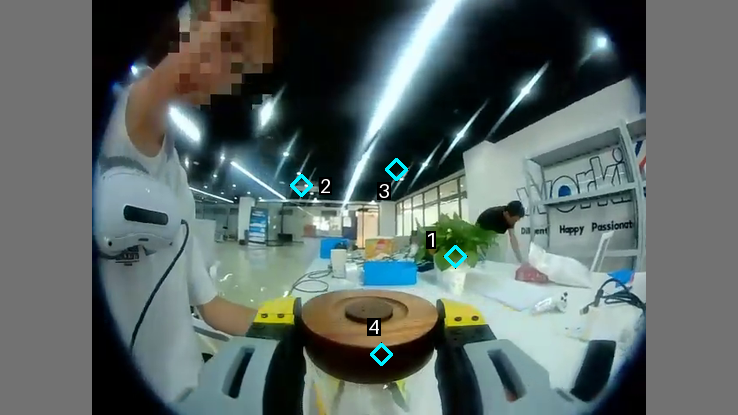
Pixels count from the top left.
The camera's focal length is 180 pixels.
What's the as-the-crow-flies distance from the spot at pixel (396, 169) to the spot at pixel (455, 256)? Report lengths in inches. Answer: 175.8 inches
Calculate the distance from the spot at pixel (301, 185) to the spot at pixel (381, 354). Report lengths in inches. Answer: 229.1 inches
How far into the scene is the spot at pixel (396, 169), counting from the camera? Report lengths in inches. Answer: 193.8 inches
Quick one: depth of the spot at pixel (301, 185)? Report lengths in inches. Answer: 210.5 inches
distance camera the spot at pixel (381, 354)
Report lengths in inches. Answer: 2.3 inches
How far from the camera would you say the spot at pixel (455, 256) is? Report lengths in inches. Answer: 26.4 inches
